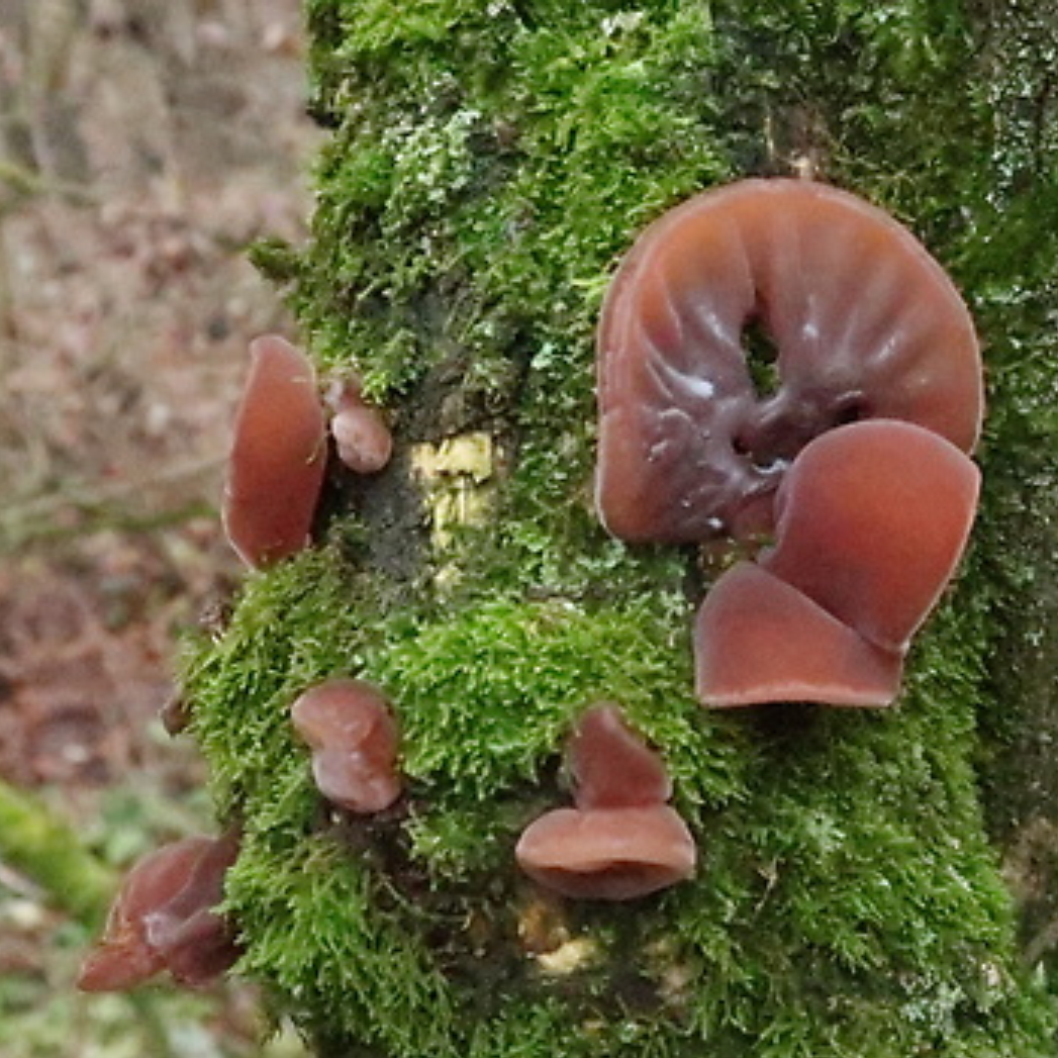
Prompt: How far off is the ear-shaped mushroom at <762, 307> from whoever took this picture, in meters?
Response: 0.365

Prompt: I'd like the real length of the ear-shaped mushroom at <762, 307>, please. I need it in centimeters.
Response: 6.0

